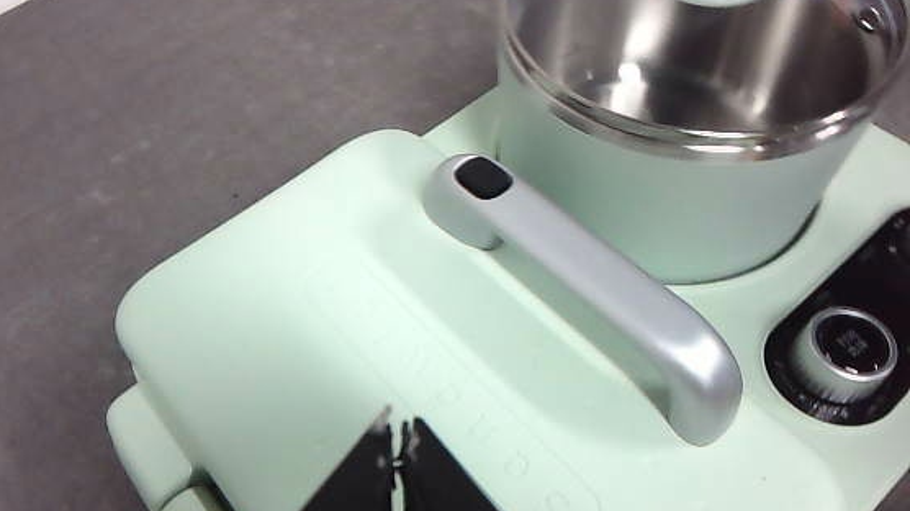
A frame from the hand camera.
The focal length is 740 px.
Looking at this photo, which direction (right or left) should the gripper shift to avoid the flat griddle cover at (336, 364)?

right

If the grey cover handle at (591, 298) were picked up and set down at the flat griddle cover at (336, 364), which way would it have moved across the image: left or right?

left

